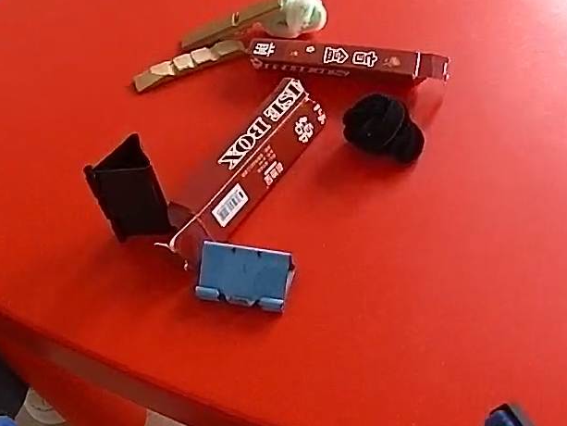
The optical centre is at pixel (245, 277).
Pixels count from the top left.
(1) Can you work out the 3D position of the black wad relative to the camera? Please use x right, y down, z forward and give the numbers in mm.
Solution: (54, -51, 218)
